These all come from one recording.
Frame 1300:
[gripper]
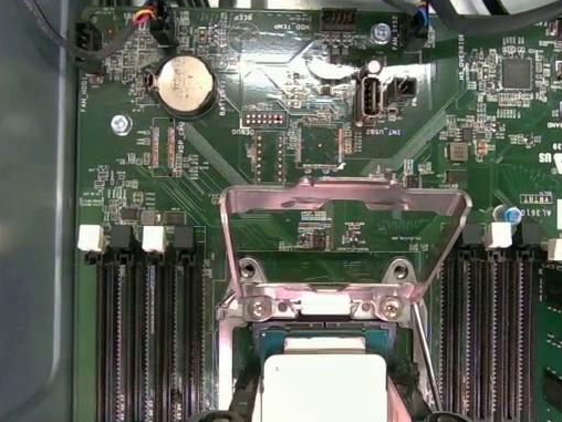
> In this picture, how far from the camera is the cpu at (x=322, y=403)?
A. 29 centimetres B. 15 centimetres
B.
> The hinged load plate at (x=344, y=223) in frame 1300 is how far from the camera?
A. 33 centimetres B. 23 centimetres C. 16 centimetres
C.
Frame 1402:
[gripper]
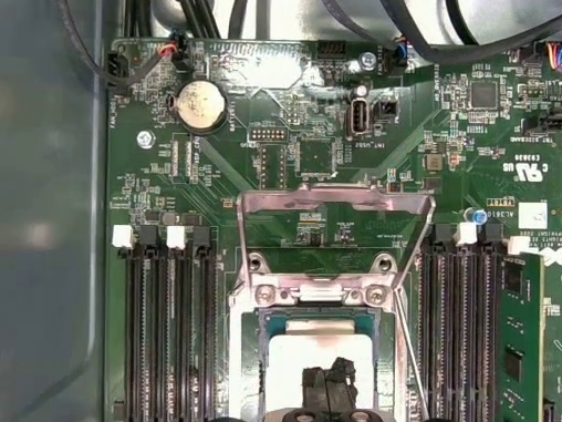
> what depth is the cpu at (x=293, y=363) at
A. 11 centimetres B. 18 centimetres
B.
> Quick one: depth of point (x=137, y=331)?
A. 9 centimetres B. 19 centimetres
B.
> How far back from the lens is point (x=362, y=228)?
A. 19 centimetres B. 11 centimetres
A.
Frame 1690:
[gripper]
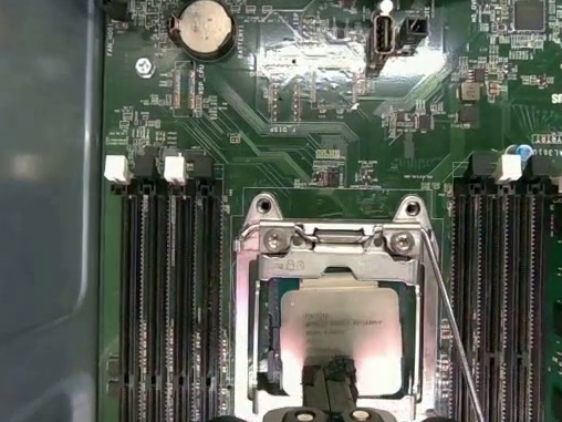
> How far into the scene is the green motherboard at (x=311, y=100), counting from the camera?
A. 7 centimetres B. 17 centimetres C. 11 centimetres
B.
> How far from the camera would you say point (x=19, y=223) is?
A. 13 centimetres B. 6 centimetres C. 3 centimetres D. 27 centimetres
A.
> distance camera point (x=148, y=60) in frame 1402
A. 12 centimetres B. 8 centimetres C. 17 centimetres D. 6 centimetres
C.
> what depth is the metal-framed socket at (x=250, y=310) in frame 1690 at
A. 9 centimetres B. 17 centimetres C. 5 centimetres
B.
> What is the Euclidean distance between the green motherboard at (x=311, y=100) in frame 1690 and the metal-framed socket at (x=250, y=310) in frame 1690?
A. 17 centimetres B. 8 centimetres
B.
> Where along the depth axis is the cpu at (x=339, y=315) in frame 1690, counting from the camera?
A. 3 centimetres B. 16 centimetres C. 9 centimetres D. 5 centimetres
B.
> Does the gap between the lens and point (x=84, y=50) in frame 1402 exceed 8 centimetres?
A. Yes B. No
A.
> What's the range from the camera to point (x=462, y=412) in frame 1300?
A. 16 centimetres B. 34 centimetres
A.
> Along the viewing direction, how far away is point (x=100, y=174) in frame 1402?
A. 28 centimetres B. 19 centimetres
B.
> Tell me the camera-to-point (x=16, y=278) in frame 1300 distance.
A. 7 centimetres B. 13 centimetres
B.
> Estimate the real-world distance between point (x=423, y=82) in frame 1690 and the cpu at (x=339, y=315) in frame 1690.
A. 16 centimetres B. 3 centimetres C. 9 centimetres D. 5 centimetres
C.
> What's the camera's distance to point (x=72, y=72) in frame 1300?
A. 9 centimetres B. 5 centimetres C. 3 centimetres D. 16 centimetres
D.
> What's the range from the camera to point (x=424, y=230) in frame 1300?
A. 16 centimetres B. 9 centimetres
A.
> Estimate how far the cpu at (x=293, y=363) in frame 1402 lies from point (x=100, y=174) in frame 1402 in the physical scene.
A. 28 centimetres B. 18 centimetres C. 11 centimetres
C.
